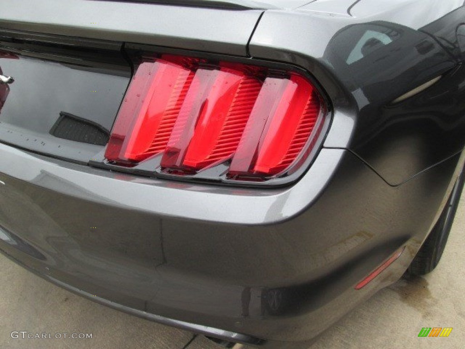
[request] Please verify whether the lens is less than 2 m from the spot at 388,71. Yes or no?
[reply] yes
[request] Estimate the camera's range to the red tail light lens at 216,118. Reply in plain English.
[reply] Close to 1.3 m.
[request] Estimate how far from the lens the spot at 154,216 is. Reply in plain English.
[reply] Its depth is about 1.3 m.
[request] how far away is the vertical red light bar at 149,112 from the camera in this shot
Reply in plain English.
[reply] Its depth is about 1.3 m.
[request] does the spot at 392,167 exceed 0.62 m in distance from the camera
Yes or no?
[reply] yes
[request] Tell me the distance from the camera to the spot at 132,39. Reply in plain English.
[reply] Somewhere near 1.3 m.
